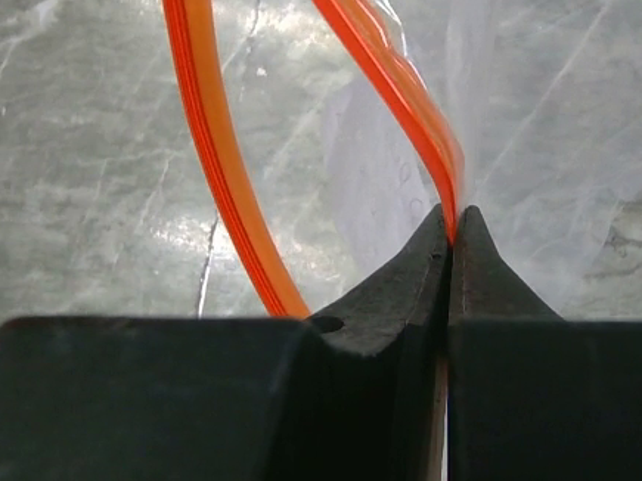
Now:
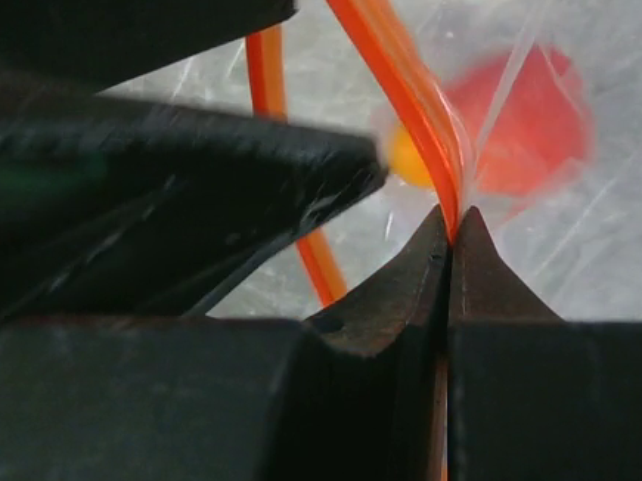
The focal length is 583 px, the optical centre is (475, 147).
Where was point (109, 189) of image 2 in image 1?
moved
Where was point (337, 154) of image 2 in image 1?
moved
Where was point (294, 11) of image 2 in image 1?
moved
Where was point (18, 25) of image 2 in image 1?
out of view
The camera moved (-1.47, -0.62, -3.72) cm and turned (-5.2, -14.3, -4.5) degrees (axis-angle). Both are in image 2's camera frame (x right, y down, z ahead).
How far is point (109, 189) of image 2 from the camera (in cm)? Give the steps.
In image 1: it moved, so can't triangulate
Depth: about 8.4 cm
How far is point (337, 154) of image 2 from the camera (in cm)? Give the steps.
In image 1: it moved, so can't triangulate
Depth: about 10.5 cm
